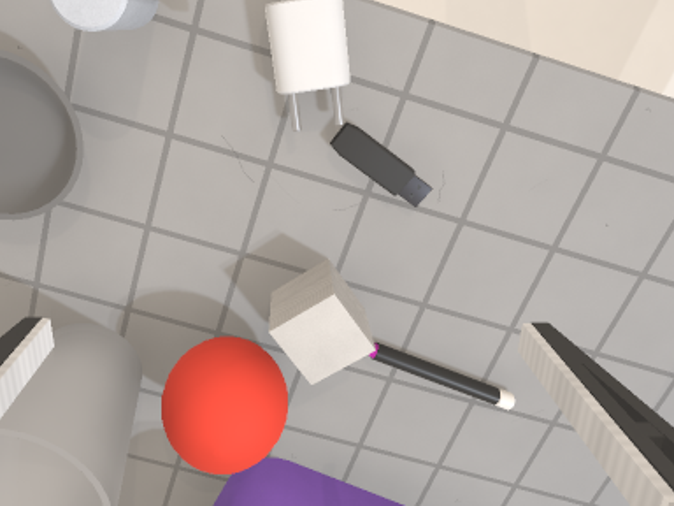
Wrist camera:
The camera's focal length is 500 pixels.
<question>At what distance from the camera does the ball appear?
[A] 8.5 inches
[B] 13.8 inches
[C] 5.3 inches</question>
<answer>A</answer>
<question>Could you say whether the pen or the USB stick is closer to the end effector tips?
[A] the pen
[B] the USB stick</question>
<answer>B</answer>
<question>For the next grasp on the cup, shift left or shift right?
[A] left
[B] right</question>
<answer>A</answer>
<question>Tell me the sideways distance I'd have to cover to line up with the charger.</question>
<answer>0.4 inches to the right.</answer>
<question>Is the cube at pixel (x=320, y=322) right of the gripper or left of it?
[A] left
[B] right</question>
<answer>B</answer>
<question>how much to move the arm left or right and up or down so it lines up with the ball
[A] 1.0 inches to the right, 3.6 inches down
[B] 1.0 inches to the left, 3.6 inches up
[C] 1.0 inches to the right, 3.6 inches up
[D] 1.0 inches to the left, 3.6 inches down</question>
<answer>D</answer>
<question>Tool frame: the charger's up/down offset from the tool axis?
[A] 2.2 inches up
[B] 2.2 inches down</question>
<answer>A</answer>
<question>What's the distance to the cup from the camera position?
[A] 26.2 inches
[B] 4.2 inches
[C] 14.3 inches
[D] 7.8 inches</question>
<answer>D</answer>
